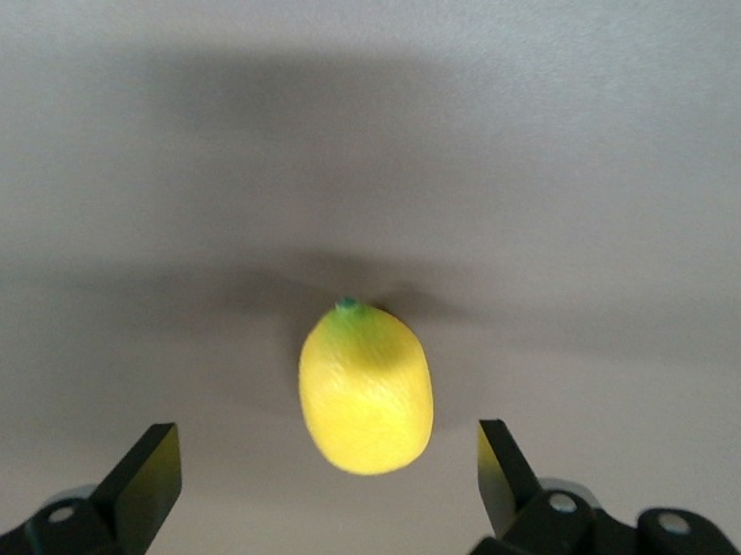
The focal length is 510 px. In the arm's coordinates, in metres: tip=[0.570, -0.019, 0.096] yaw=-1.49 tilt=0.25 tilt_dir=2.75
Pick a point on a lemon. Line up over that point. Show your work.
Lemon: pixel (368, 386)
Going straight down, the gripper lands at: (349, 344)
Gap right in the picture ≈ 0.008 m
Gap up in the picture ≈ -0.016 m
Picture right, in the arm's axes = (cos(yaw), sin(yaw)) = (cos(-1.49), sin(-1.49)) = (0.081, -0.997)
Picture up, in the arm's axes = (-sin(yaw), cos(yaw)) = (0.997, 0.081)
Move = gap right × picture right + gap up × picture up = 0.008 × (0.081, -0.997) + (-0.016) × (0.997, 0.081) = (-0.015, -0.009) m
Goal = tip + move = (0.570, -0.019) + (-0.015, -0.009) = (0.555, -0.028) m
Length of the move = √((-0.015)² + (-0.009)²) = 0.017 m
Lined up before moving (within 0.02 m)? 0.017 < 0.02, so yes
